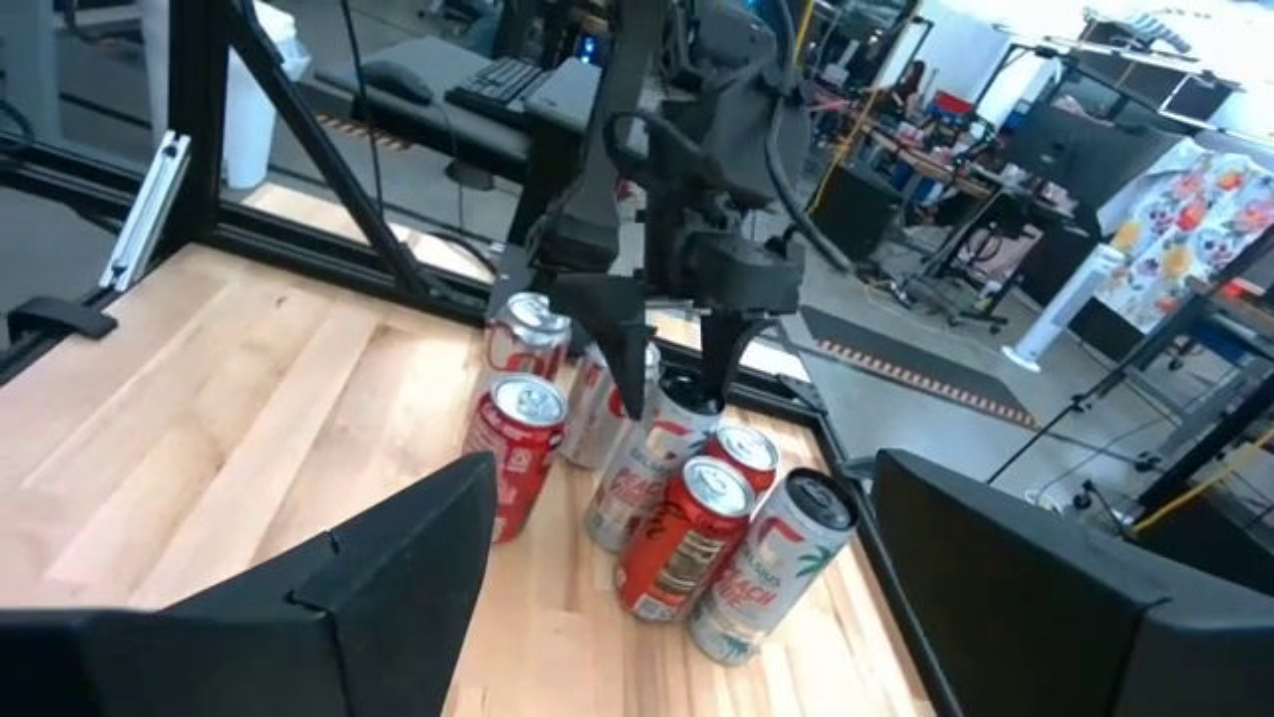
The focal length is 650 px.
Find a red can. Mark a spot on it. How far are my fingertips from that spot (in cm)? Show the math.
Where the fingertips would meet: at (694, 474), depth ~ 10.9 cm
Red can: at (691, 530), depth ~ 43.2 cm
Forward = object depth - fingertip depth = 43.2 - 10.9 = 32.3 cm
Right of the fingertips ~ 2.9 cm
Down from the fingertips ~ 9.2 cm
Total distance = sqrt(forward**2 + right**2 + down**2) = sqrt(32.3**2 + 2.9**2 + 9.2**2) = 33.7 cm
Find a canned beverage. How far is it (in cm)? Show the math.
Location: (807, 516)
Edge pixels: (741, 544), (801, 594)
Span in pixels = sqrt((801 - 741)**2 + (594 - 544)**2) = 78 px
True span ~ 5.1 cm
Distance = focal length * true span / span in pixels = 650 * 5.1 / 78 = 42.5 cm
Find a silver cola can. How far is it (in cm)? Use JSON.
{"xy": [665, 439], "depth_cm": 46.4}
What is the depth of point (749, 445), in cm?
50.7
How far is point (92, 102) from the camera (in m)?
2.37
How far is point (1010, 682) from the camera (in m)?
0.07
